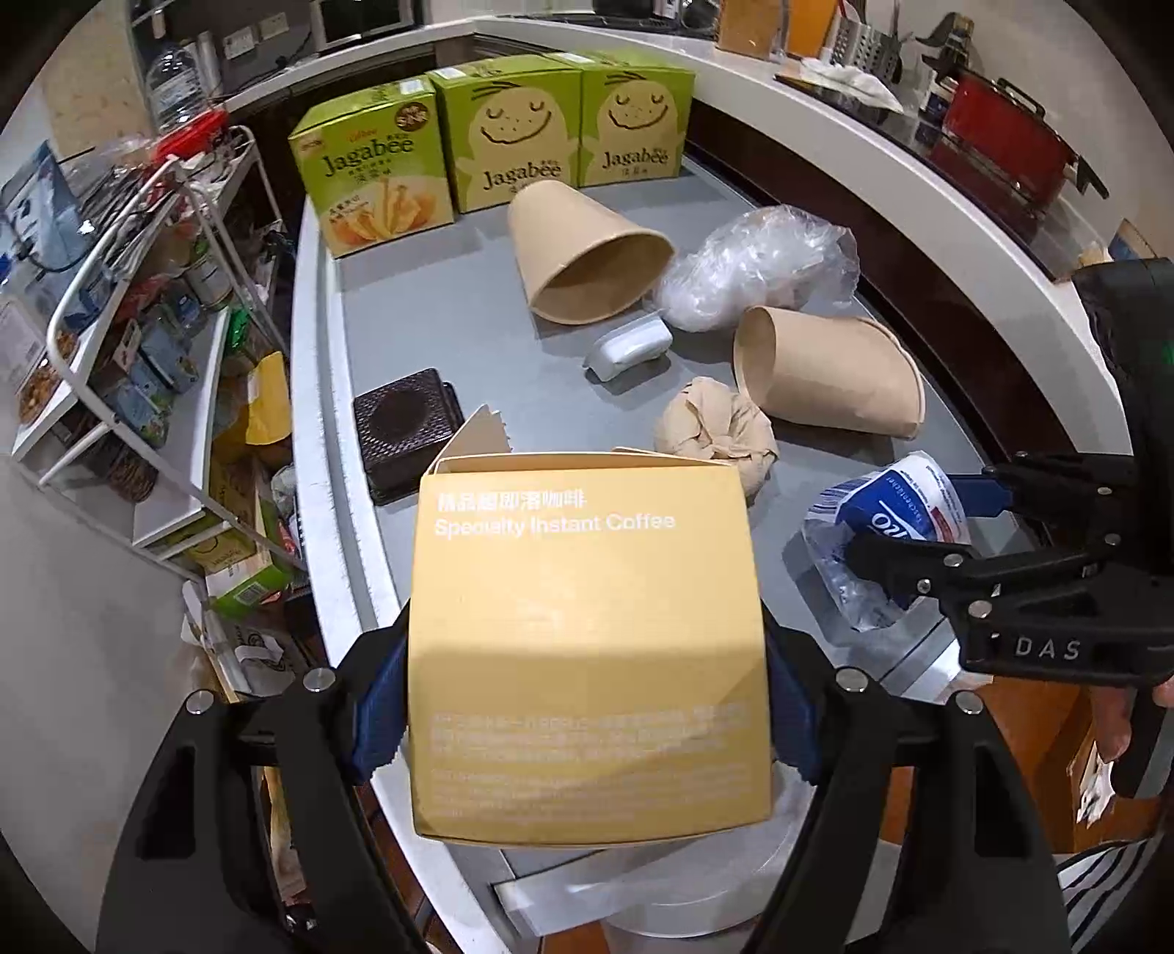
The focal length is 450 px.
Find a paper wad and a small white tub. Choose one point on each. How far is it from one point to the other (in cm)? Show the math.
Paper wad: at (715, 433), depth ≈ 19.1 cm
Small white tub: at (631, 345), depth ≈ 20.7 cm
Difference in the image plane ≈ 5.6 cm
Depth difference = 20.7 − 19.1 = 1.6 cm
Distance = √(difference in the image plane² + depth difference²) = √(5.6² + 1.6²) = 5.8 cm
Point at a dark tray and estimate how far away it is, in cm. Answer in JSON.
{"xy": [403, 433], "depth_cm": 18.8}
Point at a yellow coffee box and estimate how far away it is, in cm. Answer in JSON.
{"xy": [587, 631], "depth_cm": 8.5}
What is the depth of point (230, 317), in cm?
61.0
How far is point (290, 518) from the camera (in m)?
0.708
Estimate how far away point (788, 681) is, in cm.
7.4
